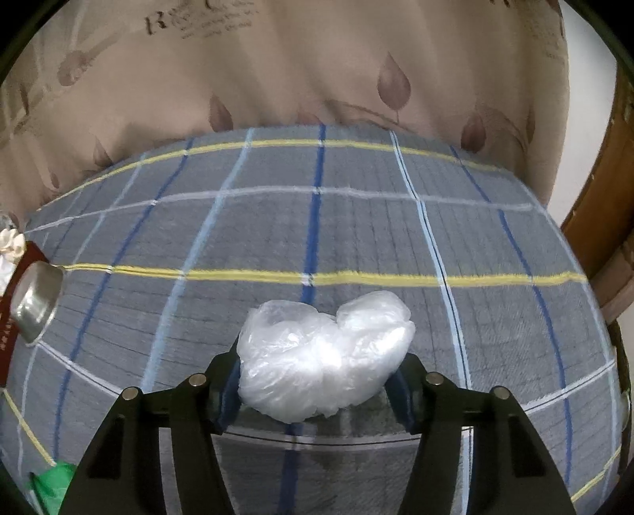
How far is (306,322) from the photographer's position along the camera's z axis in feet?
0.30

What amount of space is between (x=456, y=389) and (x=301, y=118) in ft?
1.24

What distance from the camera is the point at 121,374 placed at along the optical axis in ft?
0.41

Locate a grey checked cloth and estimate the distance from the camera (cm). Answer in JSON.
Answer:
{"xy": [356, 221], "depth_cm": 21.2}

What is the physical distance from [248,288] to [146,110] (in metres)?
0.39

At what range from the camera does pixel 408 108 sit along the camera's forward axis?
11.64 inches

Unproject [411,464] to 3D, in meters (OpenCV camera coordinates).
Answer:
(0.053, 0.108, 0.095)

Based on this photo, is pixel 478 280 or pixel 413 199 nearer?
pixel 478 280

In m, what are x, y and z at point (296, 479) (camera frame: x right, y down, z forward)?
(-0.010, 0.112, 0.094)

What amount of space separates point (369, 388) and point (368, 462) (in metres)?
0.06

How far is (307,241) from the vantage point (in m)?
0.20

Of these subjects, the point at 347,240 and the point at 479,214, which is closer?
the point at 347,240

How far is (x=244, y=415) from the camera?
4.60 inches

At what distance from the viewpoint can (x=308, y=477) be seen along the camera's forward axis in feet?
0.31

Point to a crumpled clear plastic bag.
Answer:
[323,352]

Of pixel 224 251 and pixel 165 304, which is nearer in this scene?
pixel 165 304

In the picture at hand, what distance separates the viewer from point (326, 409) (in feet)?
0.28

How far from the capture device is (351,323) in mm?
91

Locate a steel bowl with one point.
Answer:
[35,305]

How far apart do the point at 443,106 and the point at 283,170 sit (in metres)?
0.28
